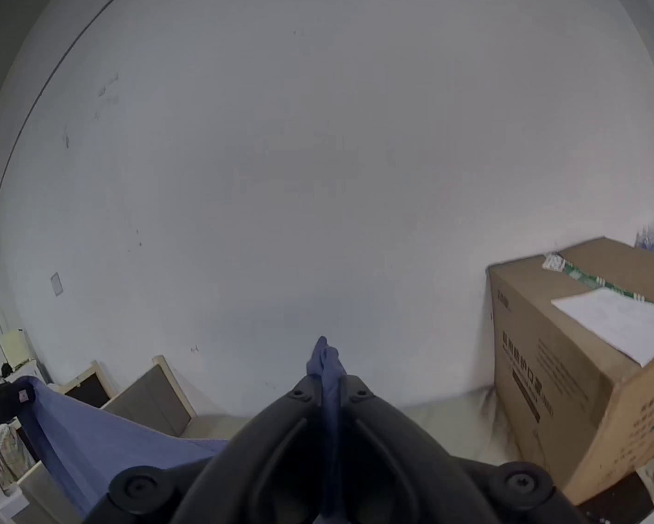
**Give me the depth of point (475, 379). Answer in inches. Round it. Format: JSON**
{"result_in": 34}

**Give me the depth of point (269, 450). Answer in inches. Round it. Format: JSON**
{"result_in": 2}

**Give me the depth of point (362, 373). Answer in inches. Round it. Format: JSON**
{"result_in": 38}

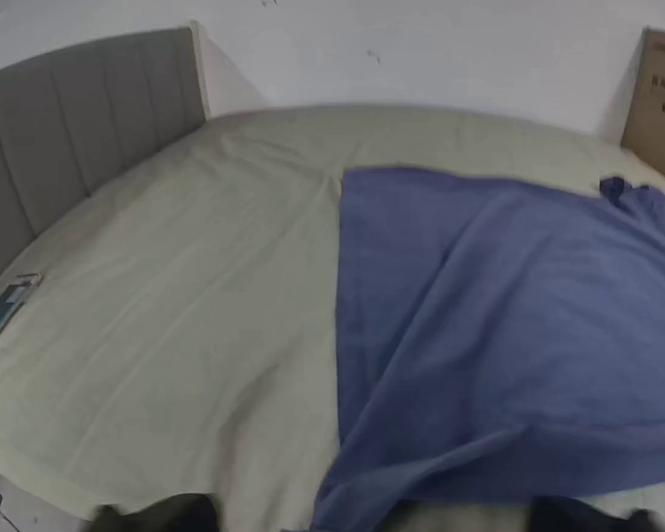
**Give me the depth of point (511, 272). Answer in inches. Round it. Format: JSON**
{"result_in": 12}

**Give me the depth of point (168, 96). Answer in inches. Round it. Format: JSON**
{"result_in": 36}

**Give me the depth of point (560, 110). Answer in inches. Round it. Format: JSON**
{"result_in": 39}

